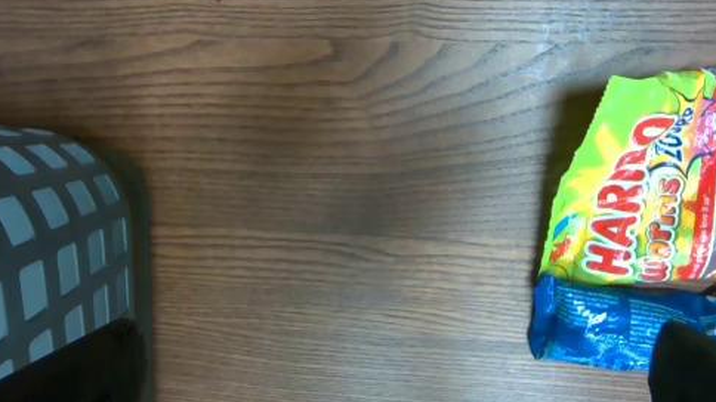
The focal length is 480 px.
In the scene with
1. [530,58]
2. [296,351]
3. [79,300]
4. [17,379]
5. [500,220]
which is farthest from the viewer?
[296,351]

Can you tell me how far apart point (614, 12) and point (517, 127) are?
3.30 inches

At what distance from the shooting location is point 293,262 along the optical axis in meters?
0.33

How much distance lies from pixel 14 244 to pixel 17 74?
0.18 metres

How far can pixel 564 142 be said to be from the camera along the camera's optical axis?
0.28m

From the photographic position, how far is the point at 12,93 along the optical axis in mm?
327

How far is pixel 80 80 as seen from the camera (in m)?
0.32

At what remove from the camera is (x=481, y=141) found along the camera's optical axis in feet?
0.94

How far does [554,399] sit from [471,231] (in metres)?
0.13

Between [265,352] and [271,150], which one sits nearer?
[271,150]

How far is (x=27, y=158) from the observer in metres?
0.23

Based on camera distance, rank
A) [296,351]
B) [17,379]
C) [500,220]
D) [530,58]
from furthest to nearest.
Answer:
[296,351] > [500,220] > [530,58] > [17,379]

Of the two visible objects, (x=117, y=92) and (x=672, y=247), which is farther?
(x=117, y=92)

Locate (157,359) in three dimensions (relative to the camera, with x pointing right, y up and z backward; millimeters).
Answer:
(-144, -115, -363)

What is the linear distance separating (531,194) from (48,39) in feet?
1.05

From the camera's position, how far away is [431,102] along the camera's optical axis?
286 millimetres

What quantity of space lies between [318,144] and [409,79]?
69mm

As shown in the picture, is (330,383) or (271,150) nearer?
(271,150)

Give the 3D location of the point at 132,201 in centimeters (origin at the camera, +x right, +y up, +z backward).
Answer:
(-15.0, 0.0, -33.1)

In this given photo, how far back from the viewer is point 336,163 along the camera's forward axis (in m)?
0.30

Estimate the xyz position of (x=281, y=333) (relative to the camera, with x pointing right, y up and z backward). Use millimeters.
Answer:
(-52, -91, -342)

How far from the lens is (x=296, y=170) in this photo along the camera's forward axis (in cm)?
31.0

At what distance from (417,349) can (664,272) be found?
0.16 meters
